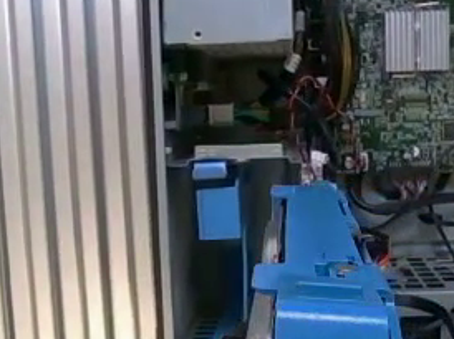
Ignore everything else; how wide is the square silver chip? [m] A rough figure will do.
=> The square silver chip: about 0.04 m.
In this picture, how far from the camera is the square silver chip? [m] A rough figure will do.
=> I'd say 0.45 m.
